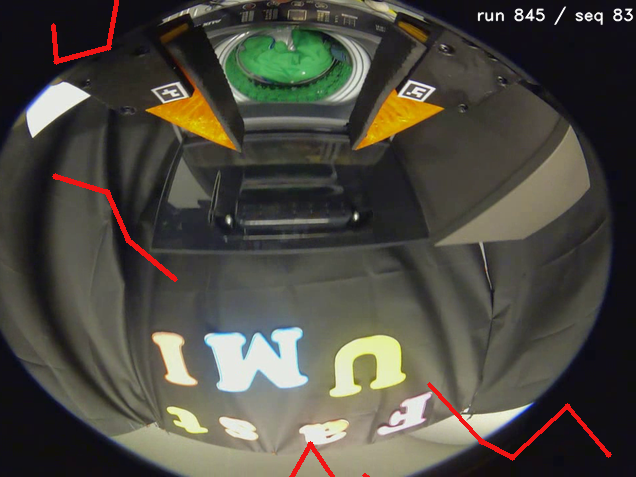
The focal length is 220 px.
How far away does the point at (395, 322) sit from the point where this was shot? 0.820 m.
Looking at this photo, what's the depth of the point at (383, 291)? 0.859 m.
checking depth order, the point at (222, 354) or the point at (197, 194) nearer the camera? The point at (197, 194).
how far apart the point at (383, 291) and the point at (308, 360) 0.443 m.
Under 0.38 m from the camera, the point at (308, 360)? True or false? False.
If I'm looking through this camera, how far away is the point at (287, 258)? 0.840 m.
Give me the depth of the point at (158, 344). 0.604 m.
